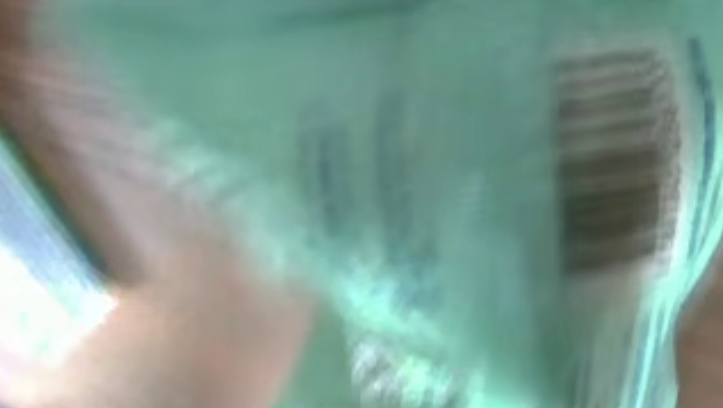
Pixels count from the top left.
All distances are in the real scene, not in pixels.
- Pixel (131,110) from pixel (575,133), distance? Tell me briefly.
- Somewhere around 11.2 centimeters.
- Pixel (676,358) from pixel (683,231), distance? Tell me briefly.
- Somewhere around 3.9 centimeters.
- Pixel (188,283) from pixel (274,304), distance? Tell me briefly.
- Somewhere around 3.6 centimeters.
